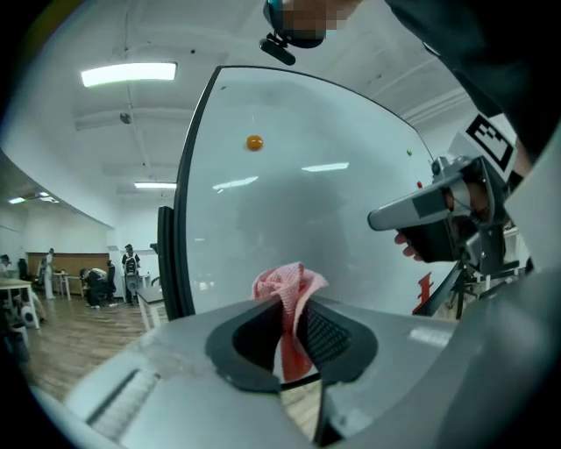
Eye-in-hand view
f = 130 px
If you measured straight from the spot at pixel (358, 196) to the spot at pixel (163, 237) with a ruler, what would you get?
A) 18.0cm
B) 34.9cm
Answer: B
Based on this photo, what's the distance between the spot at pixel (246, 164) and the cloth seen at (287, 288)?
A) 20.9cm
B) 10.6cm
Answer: A
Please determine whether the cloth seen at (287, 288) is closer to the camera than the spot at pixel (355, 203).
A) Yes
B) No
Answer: A
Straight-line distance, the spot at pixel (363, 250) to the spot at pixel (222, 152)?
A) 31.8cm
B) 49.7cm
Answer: A
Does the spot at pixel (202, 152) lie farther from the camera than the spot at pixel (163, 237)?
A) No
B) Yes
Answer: B
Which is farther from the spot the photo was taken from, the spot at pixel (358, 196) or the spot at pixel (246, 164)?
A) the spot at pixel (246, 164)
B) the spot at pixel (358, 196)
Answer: B
